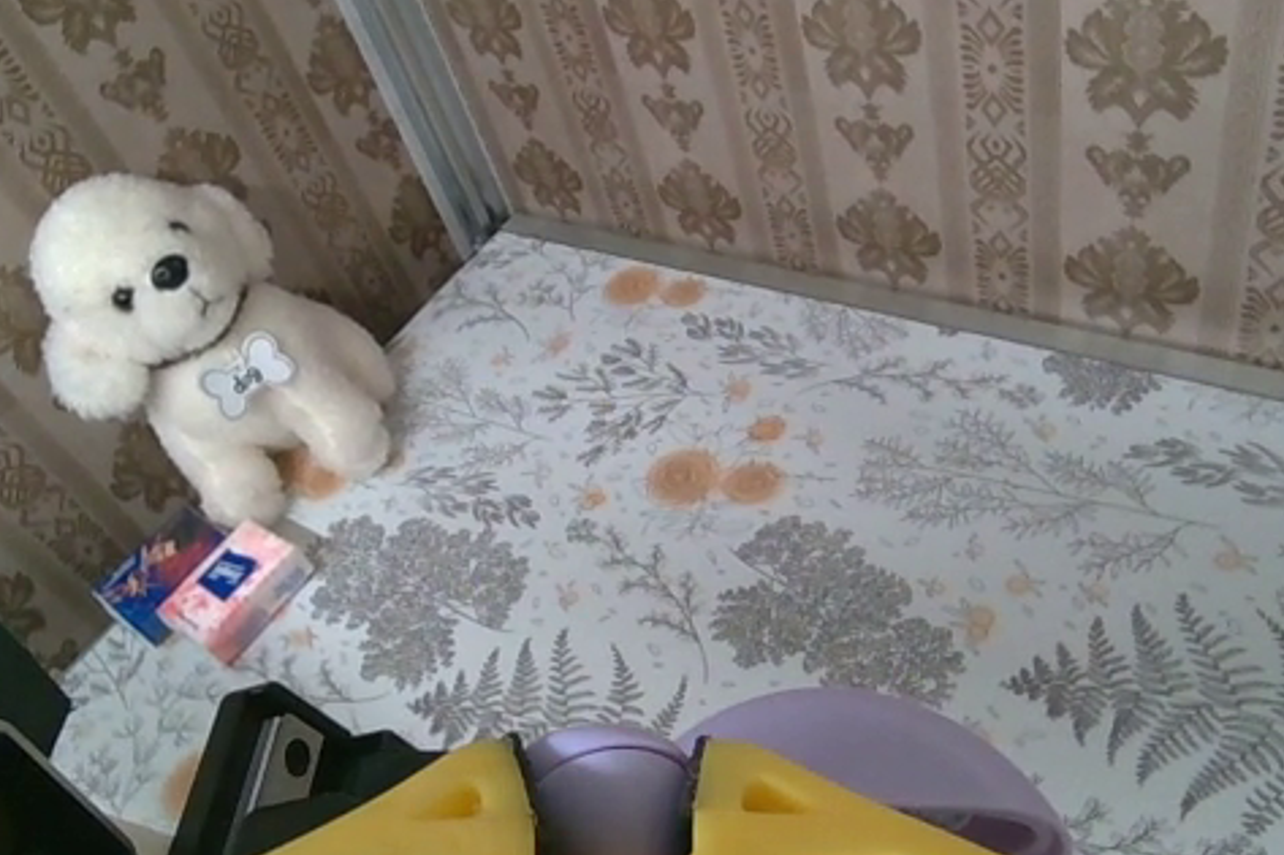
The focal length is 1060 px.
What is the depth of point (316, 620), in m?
0.604
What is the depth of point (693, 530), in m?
0.570
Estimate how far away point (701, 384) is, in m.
0.646
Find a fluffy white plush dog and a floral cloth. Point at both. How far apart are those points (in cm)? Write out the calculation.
Fluffy white plush dog: at (175, 327), depth ≈ 59.5 cm
Floral cloth: at (671, 498), depth ≈ 59.0 cm
Offset in the image plane ≈ 29.5 cm
Depth offset = 59.5 − 59.0 = 0.5 cm
Straight-line distance = √(offset in the image plane² + depth offset²) = √(29.5² + 0.5²) = 29.5 cm
